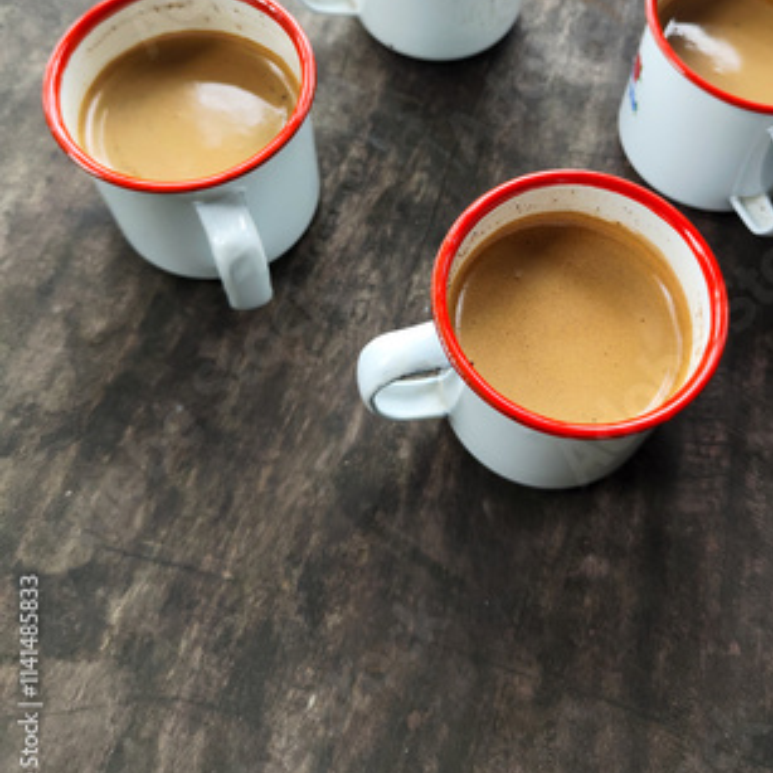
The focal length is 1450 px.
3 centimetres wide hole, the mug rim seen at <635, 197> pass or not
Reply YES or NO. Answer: NO.
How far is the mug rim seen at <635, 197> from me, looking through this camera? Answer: 41.0 centimetres.
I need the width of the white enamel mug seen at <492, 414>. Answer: 8.0 centimetres.
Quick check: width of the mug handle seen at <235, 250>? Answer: 1.4 centimetres.
